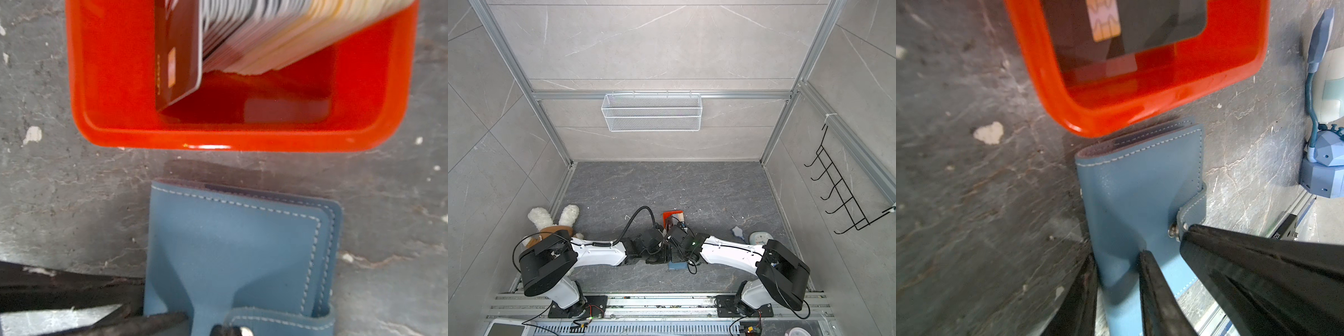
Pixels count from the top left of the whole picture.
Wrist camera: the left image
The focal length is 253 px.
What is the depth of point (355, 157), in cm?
10.3
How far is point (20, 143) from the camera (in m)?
0.135
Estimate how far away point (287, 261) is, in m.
0.096
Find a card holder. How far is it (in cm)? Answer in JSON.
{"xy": [233, 248], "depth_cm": 10.0}
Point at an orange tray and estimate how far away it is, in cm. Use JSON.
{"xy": [94, 2], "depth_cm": 8.2}
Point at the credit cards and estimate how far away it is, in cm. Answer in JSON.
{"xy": [178, 45], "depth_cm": 8.0}
